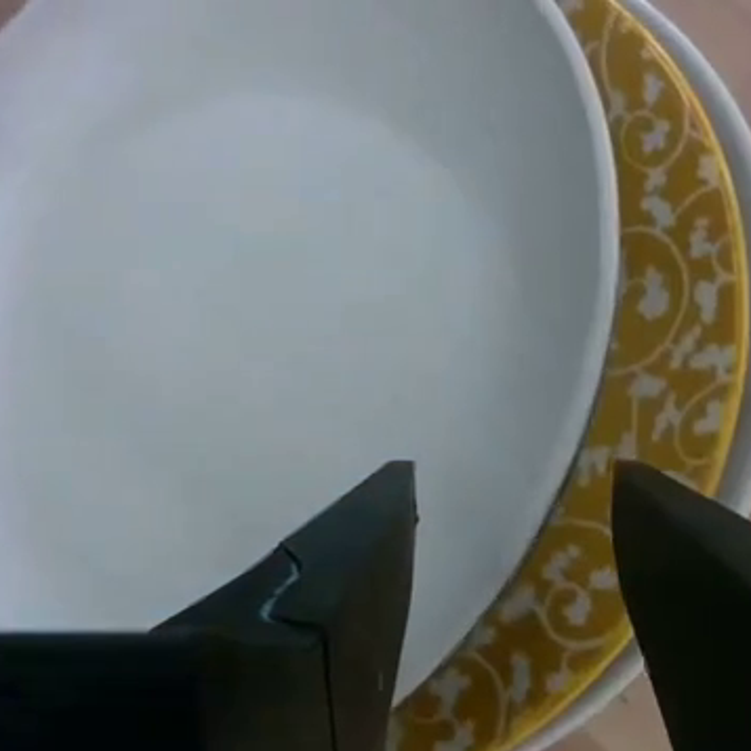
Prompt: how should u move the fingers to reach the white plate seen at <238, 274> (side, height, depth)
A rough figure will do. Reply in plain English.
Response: The fingertips will meet the white plate seen at <238, 274> after a gripper-frame move of 3 inches left, 1 inch up and 3 inches forward.

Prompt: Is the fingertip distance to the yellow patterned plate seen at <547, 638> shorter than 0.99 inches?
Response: No.

